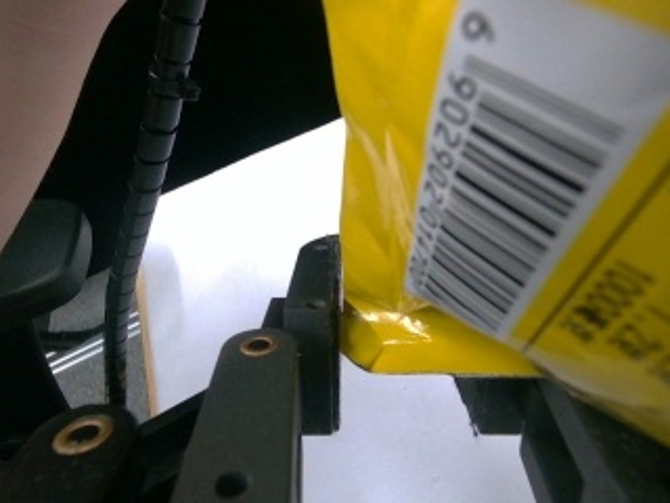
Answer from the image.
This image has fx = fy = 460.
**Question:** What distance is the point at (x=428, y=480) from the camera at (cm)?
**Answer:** Approx. 17.5 centimeters.

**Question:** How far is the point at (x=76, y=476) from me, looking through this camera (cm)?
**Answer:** Approx. 5.3 centimeters.

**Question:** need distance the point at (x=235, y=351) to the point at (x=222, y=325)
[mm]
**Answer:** Approx. 195 millimeters.

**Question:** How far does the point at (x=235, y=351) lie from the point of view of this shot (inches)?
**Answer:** Approx. 2.8 inches.

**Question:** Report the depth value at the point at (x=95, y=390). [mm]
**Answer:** Approx. 1057 millimeters.

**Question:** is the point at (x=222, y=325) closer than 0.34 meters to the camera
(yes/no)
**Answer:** Yes.

